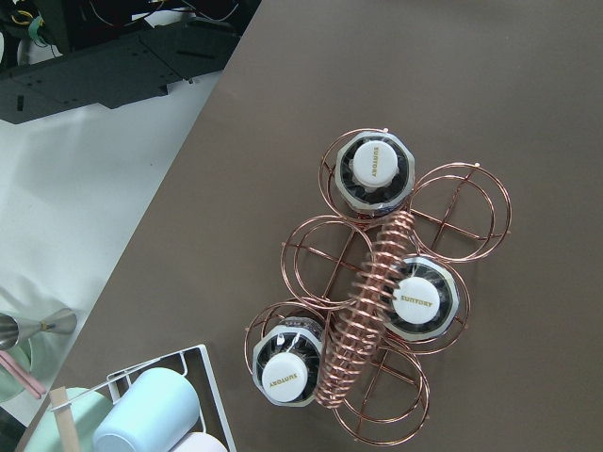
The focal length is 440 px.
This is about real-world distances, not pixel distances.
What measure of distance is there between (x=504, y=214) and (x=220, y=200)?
1.084 ft

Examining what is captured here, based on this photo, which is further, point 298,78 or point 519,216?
point 298,78

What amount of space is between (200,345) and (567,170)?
46.5 cm

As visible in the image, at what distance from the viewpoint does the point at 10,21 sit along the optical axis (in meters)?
0.651

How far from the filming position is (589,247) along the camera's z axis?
46.4 centimetres

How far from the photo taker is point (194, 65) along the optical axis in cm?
60.5

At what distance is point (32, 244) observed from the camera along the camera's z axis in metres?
0.707

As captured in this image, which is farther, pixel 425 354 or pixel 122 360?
pixel 122 360

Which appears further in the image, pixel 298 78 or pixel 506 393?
pixel 298 78

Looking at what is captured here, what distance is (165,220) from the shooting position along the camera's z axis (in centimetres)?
55.7

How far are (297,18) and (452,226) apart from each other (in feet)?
1.037

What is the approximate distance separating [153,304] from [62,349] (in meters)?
0.226

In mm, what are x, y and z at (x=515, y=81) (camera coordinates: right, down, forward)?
(240, -165, 490)

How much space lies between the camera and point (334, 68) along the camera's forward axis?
1.738 feet

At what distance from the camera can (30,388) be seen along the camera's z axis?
0.620m

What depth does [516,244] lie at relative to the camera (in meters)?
0.478

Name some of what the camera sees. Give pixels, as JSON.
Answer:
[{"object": "copper wire basket", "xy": [466, 212]}]

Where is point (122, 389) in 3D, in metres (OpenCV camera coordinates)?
(-0.224, 0.202, 0.549)
